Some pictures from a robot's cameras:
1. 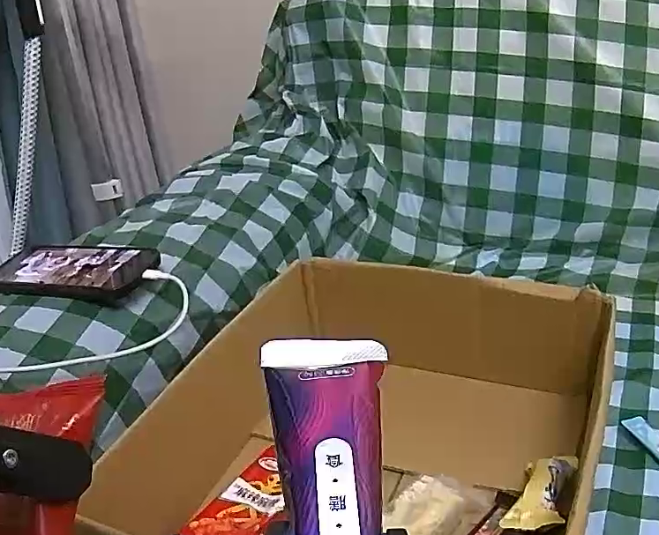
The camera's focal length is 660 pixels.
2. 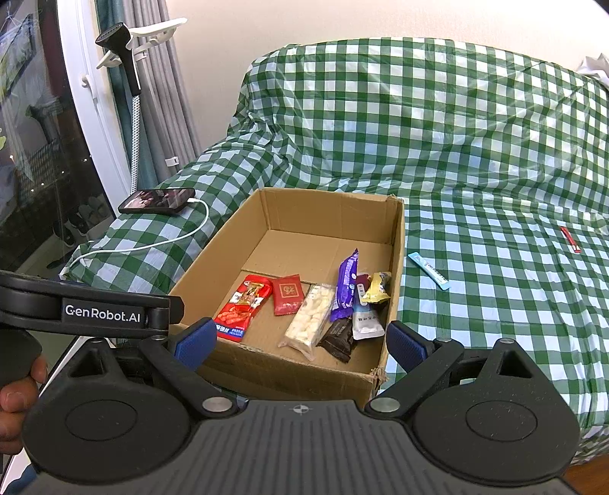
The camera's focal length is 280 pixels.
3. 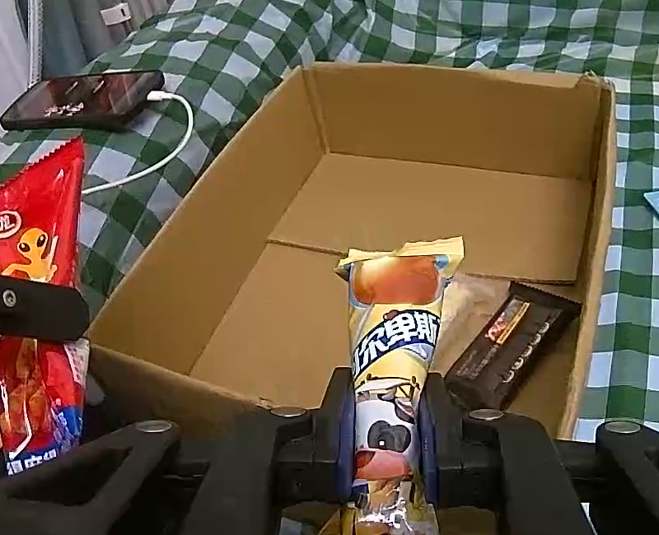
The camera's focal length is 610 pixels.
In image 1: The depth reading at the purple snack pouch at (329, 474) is 0.111 m.
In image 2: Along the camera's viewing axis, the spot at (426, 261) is 0.524 m out.
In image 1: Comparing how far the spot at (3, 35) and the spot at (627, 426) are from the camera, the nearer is the spot at (627, 426).
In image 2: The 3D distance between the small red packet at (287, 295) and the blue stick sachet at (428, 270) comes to 0.267 m.
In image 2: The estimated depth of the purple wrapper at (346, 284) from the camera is 0.414 m.
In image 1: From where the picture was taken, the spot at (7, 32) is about 0.933 m away.
